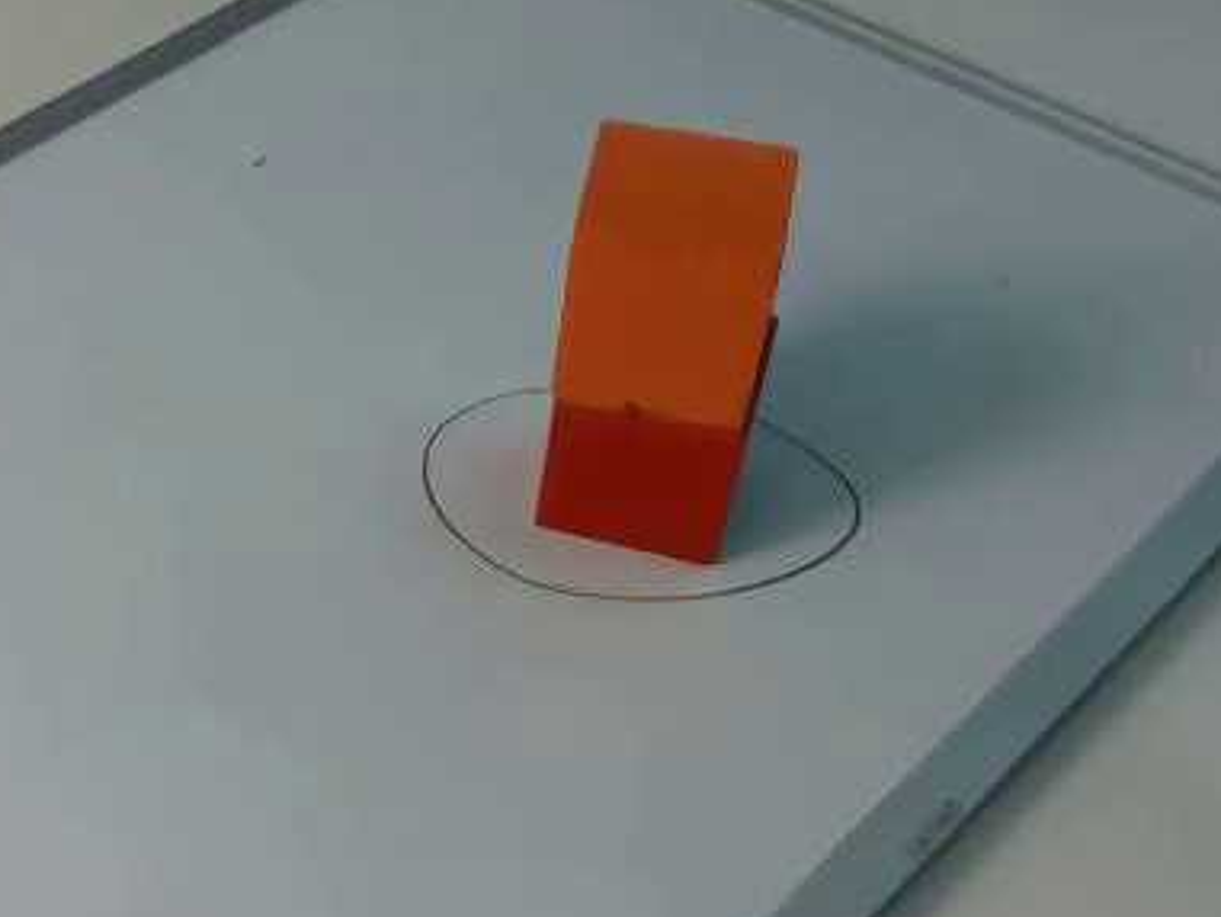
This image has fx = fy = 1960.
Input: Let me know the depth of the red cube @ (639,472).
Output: approx. 20.3 in
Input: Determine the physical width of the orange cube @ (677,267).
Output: approx. 2.0 in
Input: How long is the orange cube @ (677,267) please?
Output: approx. 4.4 in
